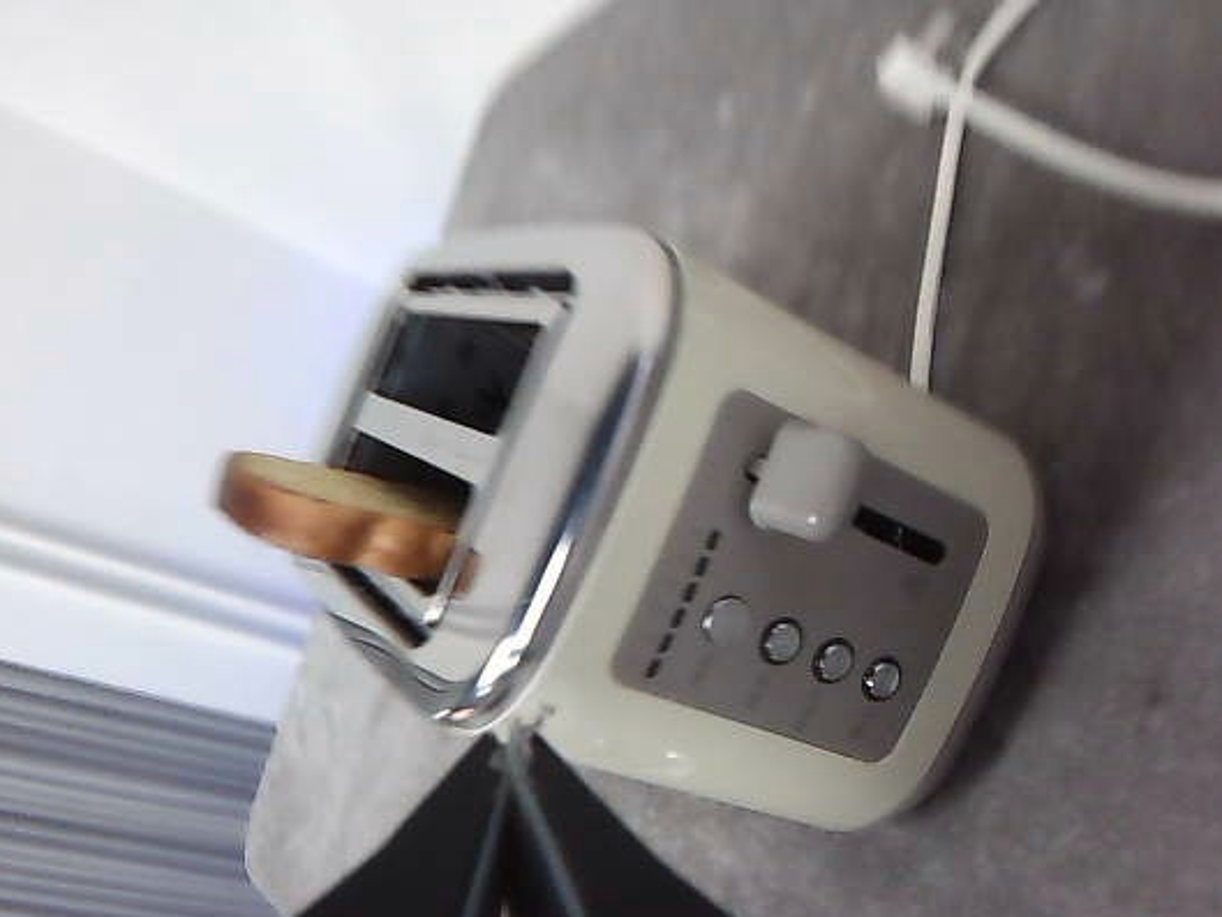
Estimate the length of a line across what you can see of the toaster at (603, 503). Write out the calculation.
Physical span ≈ 26.4 cm
Edge pixels: (345, 398), (998, 664)
Span in the image = √((998 − 345)² + (664 − 398)²) = 705 px
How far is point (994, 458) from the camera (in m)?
0.321
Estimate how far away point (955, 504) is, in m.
0.308
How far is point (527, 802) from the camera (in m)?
0.110
